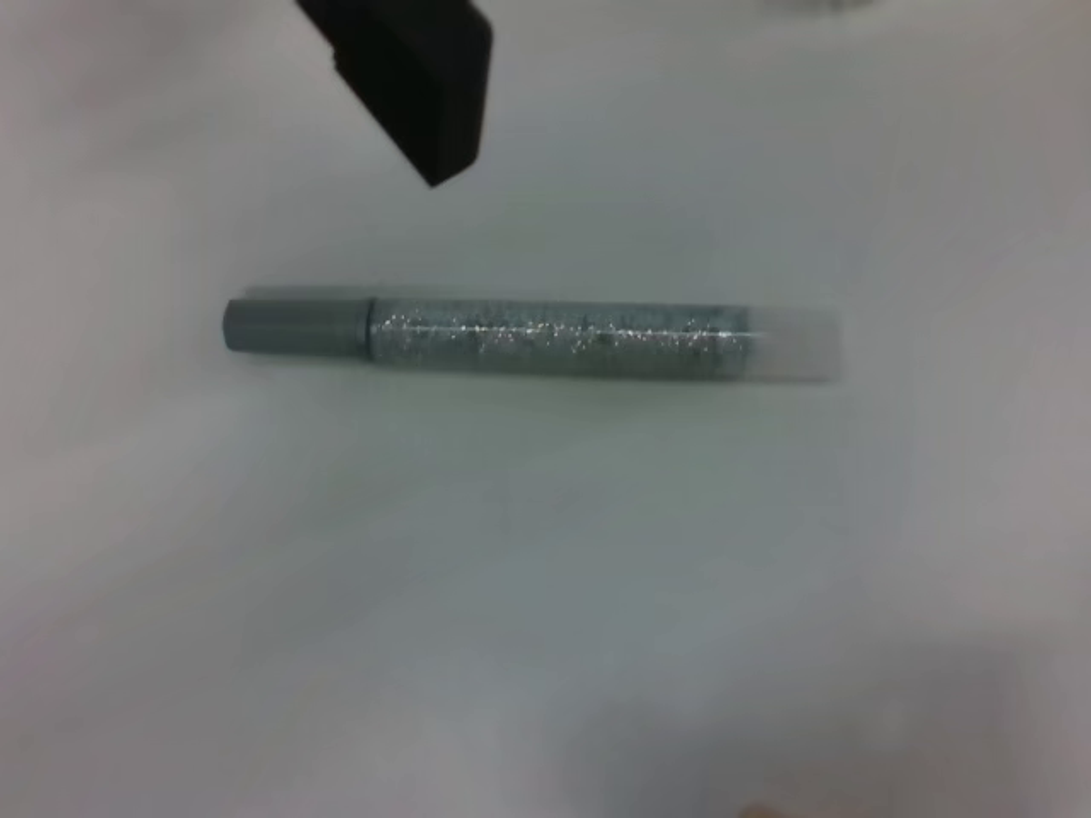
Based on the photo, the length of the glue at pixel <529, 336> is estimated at 134 mm.
